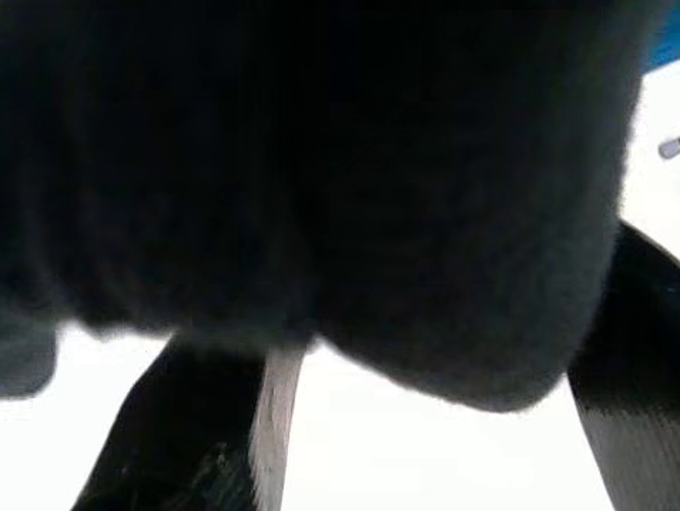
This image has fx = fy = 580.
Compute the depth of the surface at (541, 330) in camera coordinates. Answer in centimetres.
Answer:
6.2
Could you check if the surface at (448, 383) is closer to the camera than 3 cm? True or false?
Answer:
false
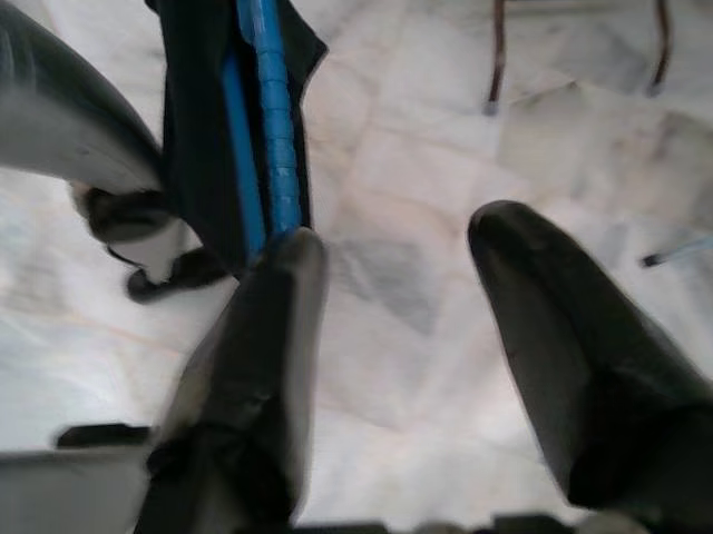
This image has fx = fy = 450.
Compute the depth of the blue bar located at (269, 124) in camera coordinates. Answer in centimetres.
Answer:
17.9
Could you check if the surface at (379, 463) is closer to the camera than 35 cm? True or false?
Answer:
false
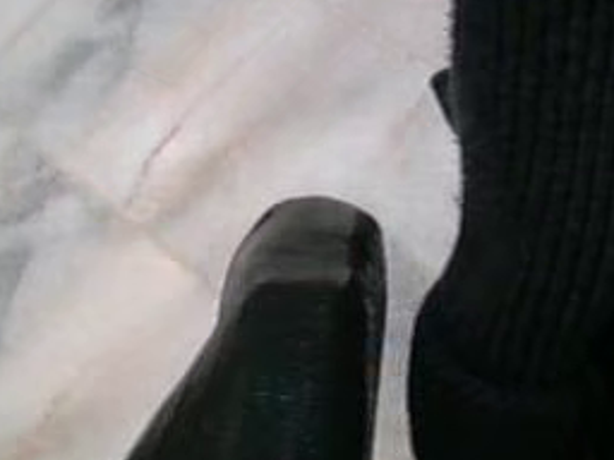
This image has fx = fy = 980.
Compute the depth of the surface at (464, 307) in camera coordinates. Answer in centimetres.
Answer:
7.5
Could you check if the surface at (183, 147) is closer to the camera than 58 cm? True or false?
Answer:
false
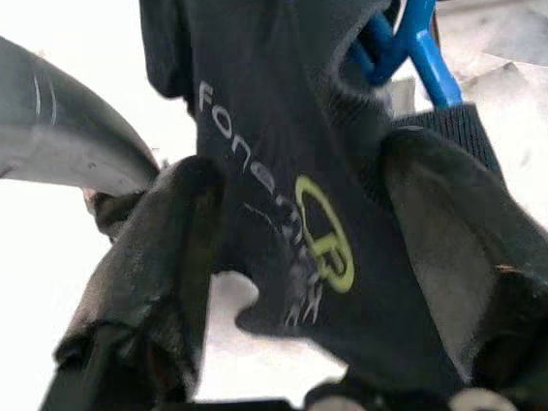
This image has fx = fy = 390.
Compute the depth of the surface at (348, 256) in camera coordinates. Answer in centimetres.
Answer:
13.2
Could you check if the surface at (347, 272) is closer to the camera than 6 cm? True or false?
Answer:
false
